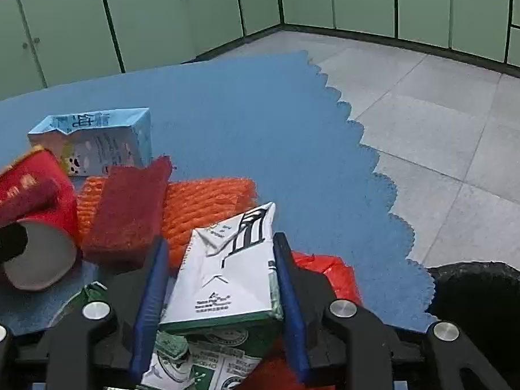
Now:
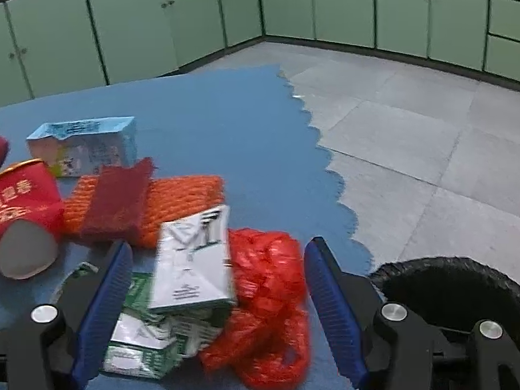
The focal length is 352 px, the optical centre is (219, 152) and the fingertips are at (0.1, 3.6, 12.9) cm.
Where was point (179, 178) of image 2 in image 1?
[202, 182]
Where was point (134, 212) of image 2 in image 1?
[146, 225]
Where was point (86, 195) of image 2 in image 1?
[92, 200]
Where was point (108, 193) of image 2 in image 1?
[116, 201]
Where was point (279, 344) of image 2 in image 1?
out of view
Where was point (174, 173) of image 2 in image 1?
[195, 176]
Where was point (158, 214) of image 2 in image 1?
[178, 227]
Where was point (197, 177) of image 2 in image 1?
[224, 180]
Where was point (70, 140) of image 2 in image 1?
[76, 135]
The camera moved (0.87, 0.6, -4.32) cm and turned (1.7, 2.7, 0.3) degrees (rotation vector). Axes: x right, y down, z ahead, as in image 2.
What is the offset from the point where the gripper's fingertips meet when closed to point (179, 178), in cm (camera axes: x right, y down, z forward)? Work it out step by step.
In image 1: (202, 182)
Lens distortion: too large to triangulate
Depth by eye ≈ 26.8 cm
Right of the camera = (x − centre x) × depth ÷ focal length = (179 − 219) × 26.8 ÷ 352 = -3.0 cm
Down from the camera = (y − centre y) × depth ÷ focal length = (178 − 152) × 26.8 ÷ 352 = 2.0 cm
Offset = (right, down, depth) − fingertips = (-3.0, 2.0, 26.8) − (0.1, 3.6, 12.9) = (-3.1, -1.6, 13.9) cm
Would the fingertips close on that exact spot? no
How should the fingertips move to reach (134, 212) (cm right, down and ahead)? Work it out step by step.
In image 1: (146, 225)
Lens distortion: small
Without the rotation = (146, 225) rotated by (-1.7, -2.7, -0.3) degrees = (128, 237)
Disparity in y = 237 − 212 = 25 px
Pixels from centre = 237 − 152 = 85 px
Depth = (focal length × move down − pixels from centre × move ahead) ÷ disparity = (352 × 0.6 − 85 × (-4.32)) ÷ 25 = (211.2 − (-367.2)) ÷ 25 = 578.4 ÷ 25 = 23.1 cm
Right of the camera ≈ -5.8 cm
Down from the camera ≈ 4.0 cm
Offset = (right, down, depth) − fingertips = (-5.8, 4.0, 23.1) − (0.1, 3.6, 12.9) = (-5.9, 0.4, 10.2) cm
Would the fingertips close on that exact spot? no
